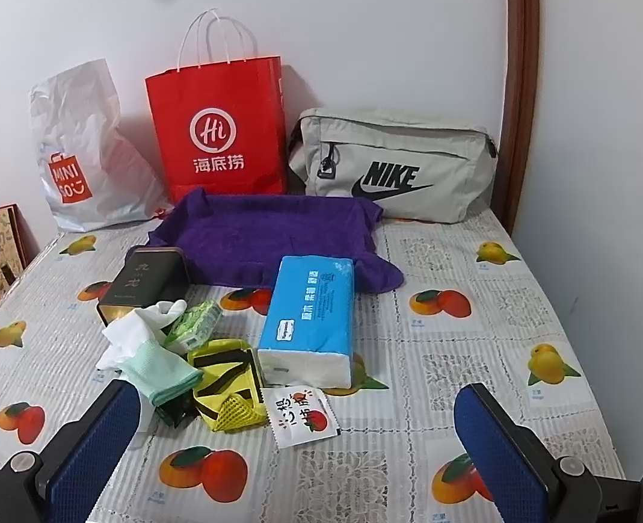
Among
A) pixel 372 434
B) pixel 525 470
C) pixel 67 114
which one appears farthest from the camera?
pixel 67 114

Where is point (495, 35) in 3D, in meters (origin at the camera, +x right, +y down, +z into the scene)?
(0.376, -0.480, 0.615)

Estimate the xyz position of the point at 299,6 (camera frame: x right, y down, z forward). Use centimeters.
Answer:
(-3.3, -49.2, 59.2)

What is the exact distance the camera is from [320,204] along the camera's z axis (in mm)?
638

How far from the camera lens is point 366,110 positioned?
24.83 inches

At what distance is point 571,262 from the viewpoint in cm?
57.5

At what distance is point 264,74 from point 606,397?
30.72 inches

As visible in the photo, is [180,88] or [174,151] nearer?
[180,88]

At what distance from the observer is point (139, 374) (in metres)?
0.296

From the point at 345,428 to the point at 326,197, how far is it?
16.27 inches

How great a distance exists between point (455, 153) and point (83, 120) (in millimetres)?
648

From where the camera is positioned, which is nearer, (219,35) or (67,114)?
(67,114)

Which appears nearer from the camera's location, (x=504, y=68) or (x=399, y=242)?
(x=399, y=242)

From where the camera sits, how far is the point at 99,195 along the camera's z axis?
1.913 ft

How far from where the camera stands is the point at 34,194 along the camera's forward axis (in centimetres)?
76.3

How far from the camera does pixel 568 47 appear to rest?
0.479 m

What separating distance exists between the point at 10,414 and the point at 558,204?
0.940 metres

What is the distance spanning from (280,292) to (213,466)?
19.6cm

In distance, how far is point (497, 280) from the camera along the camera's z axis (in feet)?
1.651

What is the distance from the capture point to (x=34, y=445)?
10.79 inches

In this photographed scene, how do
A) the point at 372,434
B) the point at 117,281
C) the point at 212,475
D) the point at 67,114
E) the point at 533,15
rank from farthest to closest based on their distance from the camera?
the point at 533,15 > the point at 67,114 > the point at 117,281 > the point at 372,434 > the point at 212,475

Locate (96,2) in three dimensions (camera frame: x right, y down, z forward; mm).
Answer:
(-460, -559, 530)

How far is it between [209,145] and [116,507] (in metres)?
0.580
